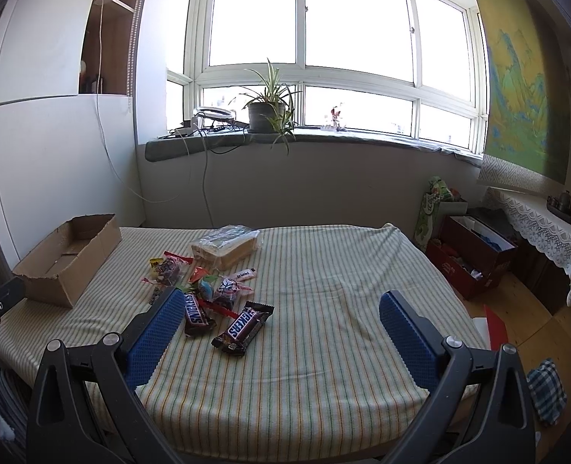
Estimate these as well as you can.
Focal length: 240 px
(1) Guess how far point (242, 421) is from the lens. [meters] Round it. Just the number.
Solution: 0.16
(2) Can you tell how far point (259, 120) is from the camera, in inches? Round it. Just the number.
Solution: 30
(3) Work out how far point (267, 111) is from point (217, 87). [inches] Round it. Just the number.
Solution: 34
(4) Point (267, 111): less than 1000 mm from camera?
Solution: yep
